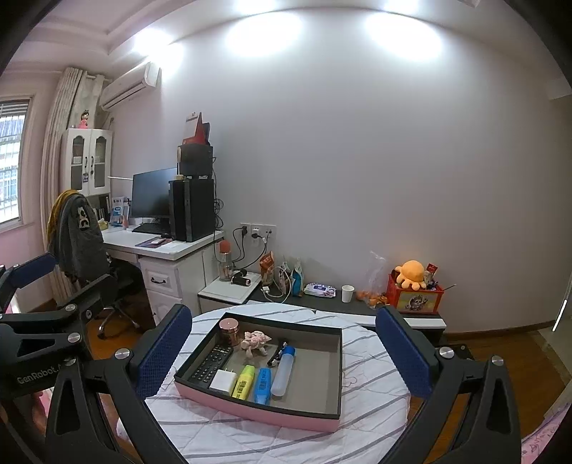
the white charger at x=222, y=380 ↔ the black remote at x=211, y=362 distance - 6.4 cm
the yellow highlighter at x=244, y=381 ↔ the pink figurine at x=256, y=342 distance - 8.9 cm
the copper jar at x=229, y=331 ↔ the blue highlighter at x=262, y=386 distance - 15.3 cm
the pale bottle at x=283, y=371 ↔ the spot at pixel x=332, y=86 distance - 147.9 cm
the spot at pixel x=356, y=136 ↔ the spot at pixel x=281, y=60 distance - 76.9 cm
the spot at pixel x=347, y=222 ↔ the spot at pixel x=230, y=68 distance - 141.5 cm
